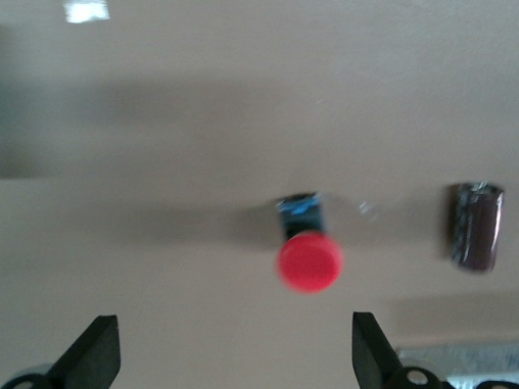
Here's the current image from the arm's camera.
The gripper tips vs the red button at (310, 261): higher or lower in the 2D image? In the 2D image, the gripper tips appear lower than the red button at (310, 261).
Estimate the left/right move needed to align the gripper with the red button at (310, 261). 0.038 m right, roughly.
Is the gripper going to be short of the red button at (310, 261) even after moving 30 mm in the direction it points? Yes.
